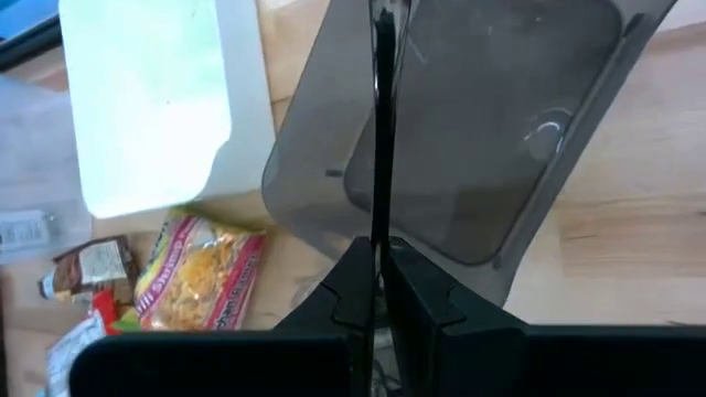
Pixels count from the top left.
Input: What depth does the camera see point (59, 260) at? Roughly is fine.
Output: 40 centimetres
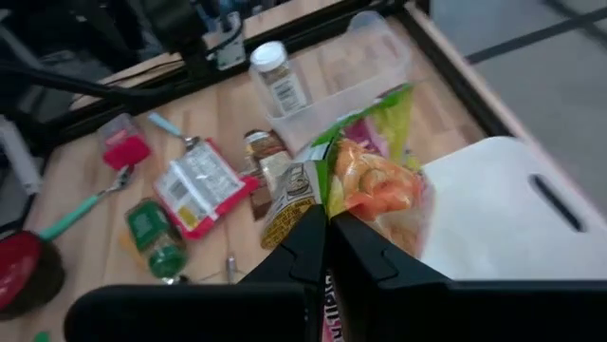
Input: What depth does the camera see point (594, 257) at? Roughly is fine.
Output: 23 centimetres
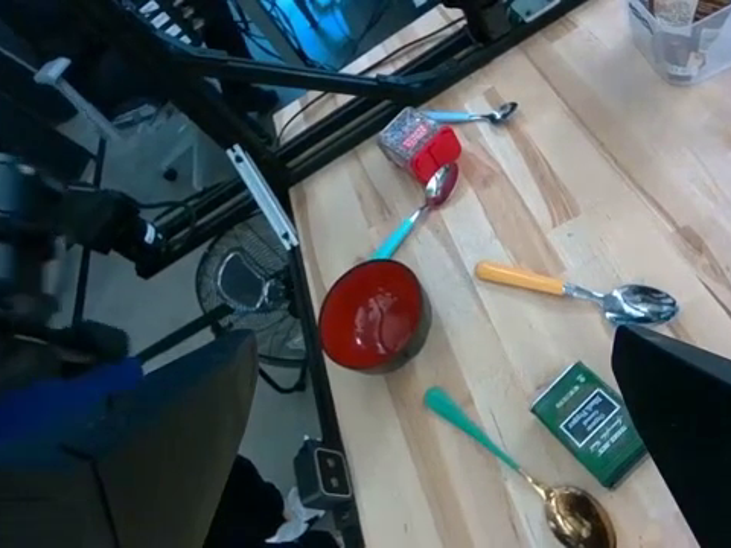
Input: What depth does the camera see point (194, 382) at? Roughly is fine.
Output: 8 centimetres
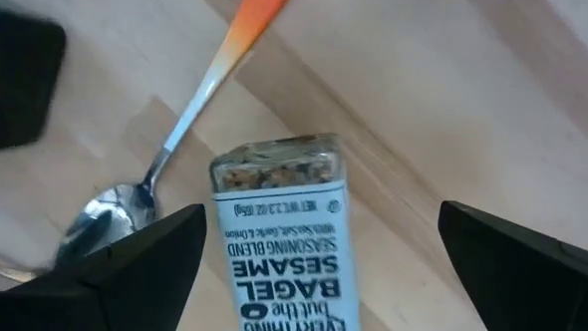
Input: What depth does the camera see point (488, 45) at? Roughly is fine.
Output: 12 centimetres
